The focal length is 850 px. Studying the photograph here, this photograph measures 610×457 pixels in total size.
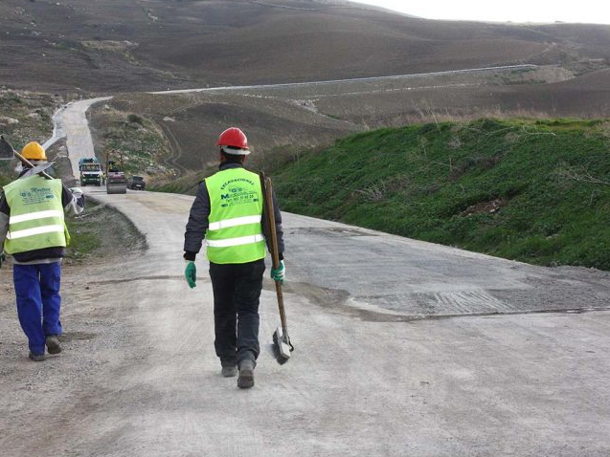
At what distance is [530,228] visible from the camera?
1789 cm

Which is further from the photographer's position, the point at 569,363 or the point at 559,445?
the point at 569,363

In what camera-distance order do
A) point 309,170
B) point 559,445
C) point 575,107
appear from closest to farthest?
point 559,445, point 309,170, point 575,107

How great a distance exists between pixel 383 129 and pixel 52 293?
93.0ft

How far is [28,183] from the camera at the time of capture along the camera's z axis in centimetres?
865

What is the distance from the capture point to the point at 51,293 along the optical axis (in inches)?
341

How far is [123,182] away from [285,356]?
46212mm

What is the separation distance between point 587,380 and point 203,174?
46.1m

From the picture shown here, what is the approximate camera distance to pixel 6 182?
90.9ft

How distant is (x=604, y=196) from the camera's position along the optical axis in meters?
17.2

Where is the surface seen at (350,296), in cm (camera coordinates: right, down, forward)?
(62, 94, 1164)

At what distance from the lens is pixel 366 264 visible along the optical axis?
49.1ft

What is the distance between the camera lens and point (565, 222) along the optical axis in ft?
56.3

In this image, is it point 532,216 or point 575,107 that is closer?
point 532,216

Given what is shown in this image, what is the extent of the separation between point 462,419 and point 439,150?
899 inches

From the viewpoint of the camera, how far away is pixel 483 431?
5654 millimetres

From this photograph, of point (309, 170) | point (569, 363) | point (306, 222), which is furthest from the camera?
point (309, 170)

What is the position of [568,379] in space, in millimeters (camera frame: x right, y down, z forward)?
(2137, 1224, 6924)

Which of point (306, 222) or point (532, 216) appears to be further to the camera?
point (306, 222)

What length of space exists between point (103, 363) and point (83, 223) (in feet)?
75.2

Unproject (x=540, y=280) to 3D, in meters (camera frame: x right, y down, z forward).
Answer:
(3.48, 0.77, 12.61)

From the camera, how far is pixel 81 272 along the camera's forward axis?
646 inches

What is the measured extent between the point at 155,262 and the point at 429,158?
1378 centimetres
